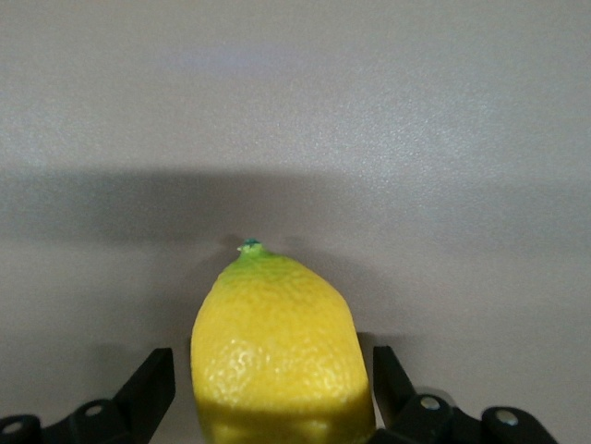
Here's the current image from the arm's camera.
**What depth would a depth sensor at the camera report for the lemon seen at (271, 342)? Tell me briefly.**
Roughly 10 cm from the viewpoint.

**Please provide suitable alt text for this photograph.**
A yellow lemon with a green tip sits between two black gripper fingers against a plain grey surface.

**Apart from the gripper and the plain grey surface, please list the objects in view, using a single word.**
Lemon

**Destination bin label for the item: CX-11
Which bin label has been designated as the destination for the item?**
Bin CX-11

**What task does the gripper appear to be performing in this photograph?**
The gripper appears to be positioned to grasp or hold a lemon.

